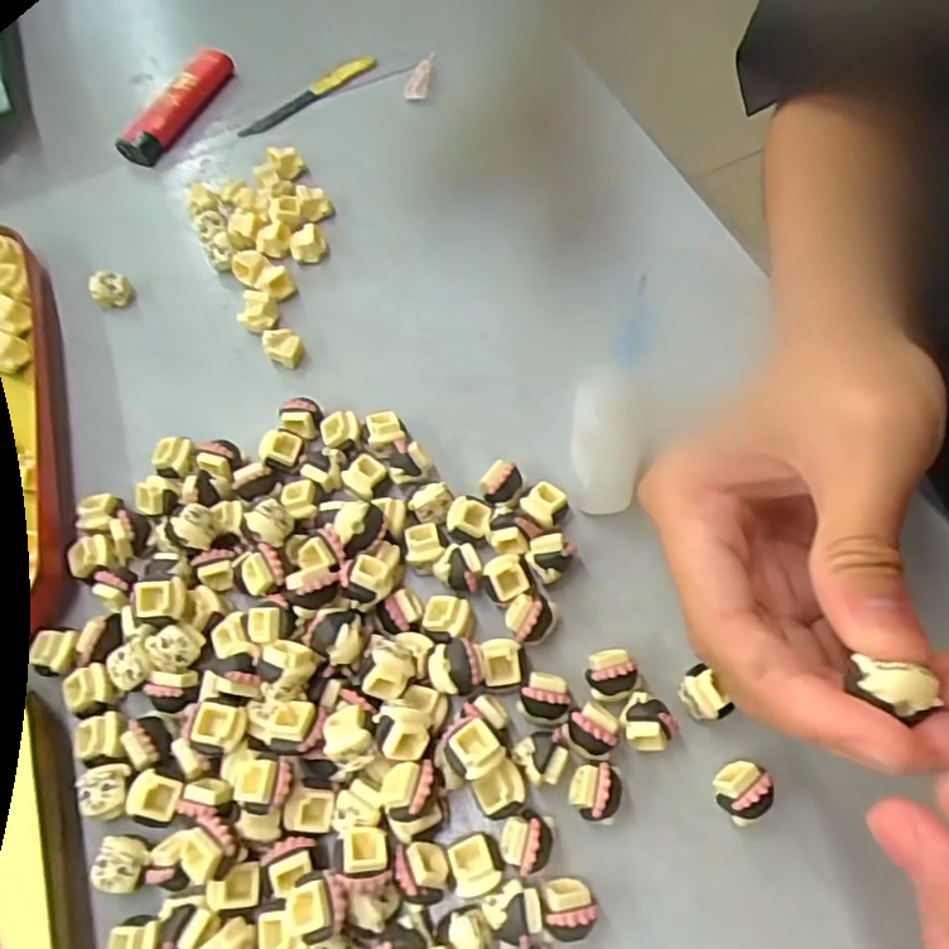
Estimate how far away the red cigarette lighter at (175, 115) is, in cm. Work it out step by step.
Opposite edges: (226, 54), (128, 160)
True size ≈ 7.5 cm
Size in the image = √((226 - 128)² + (160 - 54)²) = 144 px
Focal length ≈ 710 px
Distance = focal length × true size / size in the image = 710 × 7.5 / 144 = 37.0 cm
